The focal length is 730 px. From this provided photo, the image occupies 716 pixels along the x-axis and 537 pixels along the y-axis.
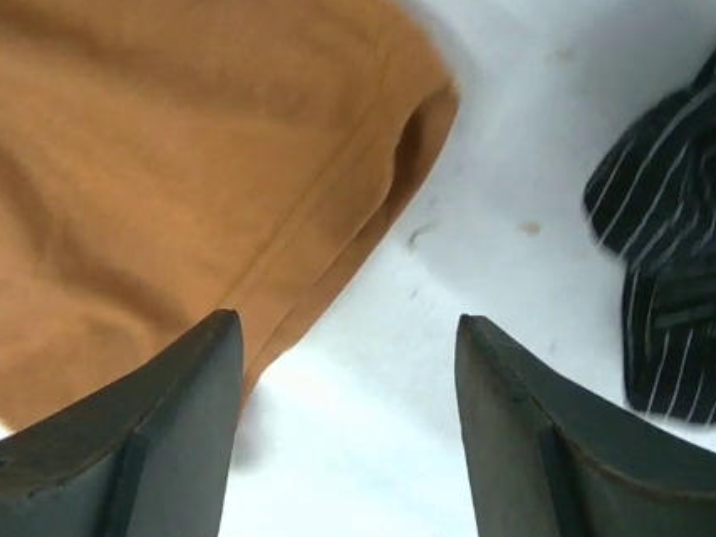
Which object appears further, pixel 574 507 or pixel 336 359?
pixel 336 359

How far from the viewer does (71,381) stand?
0.224 m

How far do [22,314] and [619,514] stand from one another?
0.192m

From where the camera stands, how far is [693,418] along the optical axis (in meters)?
0.185

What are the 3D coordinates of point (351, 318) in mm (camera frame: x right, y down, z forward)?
(-2, 14, 210)

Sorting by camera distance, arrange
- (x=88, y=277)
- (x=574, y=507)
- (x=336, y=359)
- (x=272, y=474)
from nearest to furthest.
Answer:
1. (x=574, y=507)
2. (x=88, y=277)
3. (x=336, y=359)
4. (x=272, y=474)

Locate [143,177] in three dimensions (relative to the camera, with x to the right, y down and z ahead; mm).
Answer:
(-54, -23, 183)

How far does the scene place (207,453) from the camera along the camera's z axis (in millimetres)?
113

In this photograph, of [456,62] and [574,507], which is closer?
[574,507]

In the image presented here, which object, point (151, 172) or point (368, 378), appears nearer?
point (151, 172)

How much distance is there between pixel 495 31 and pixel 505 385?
0.087m

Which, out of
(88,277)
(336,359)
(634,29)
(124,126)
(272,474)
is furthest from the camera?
(272,474)

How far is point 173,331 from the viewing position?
0.687ft

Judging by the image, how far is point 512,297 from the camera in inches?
7.85

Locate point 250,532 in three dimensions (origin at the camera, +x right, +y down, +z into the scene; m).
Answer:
(-0.041, 0.101, 0.284)

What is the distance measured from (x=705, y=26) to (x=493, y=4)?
0.145ft

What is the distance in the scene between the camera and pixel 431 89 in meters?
0.161

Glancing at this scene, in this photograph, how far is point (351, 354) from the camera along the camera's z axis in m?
0.219

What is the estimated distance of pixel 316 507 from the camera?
26.9 centimetres

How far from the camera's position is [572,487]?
69 millimetres

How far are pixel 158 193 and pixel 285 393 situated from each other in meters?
0.080

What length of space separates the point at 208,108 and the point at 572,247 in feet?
0.320

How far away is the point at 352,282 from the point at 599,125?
77mm
